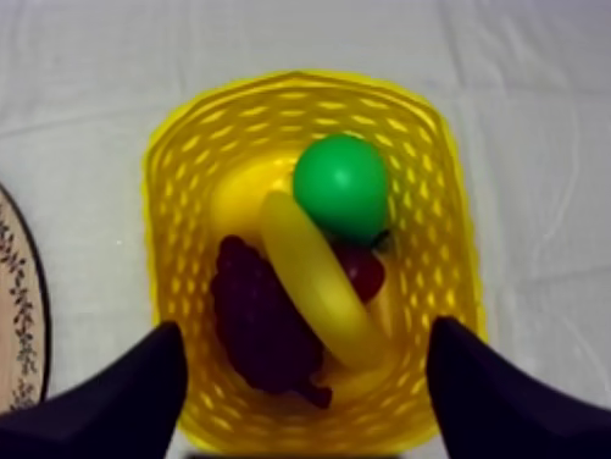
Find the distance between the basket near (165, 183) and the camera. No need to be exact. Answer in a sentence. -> That's 27 centimetres.
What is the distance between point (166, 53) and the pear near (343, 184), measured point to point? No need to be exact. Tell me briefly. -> Just about 20 centimetres.
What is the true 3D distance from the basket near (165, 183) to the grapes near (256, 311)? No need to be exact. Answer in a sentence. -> The distance is about 10 centimetres.
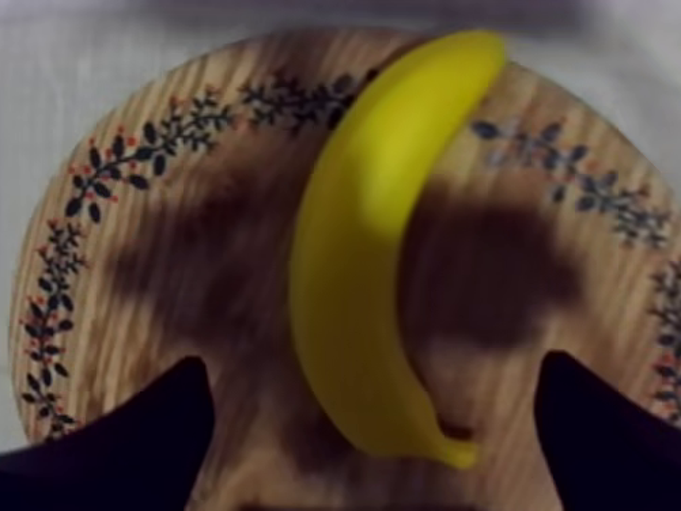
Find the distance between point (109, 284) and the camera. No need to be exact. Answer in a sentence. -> That's 19 centimetres.
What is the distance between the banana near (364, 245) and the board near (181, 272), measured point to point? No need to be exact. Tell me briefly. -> Just about 8 centimetres.
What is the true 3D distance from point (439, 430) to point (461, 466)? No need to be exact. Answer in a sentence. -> The distance is about 2 centimetres.
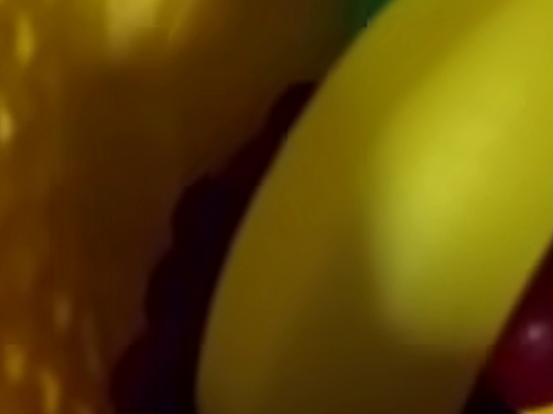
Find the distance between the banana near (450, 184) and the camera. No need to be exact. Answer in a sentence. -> That's 9 centimetres.
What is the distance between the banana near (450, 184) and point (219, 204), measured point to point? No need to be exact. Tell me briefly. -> Just about 11 centimetres.
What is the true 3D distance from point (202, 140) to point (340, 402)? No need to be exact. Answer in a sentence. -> The distance is about 12 centimetres.
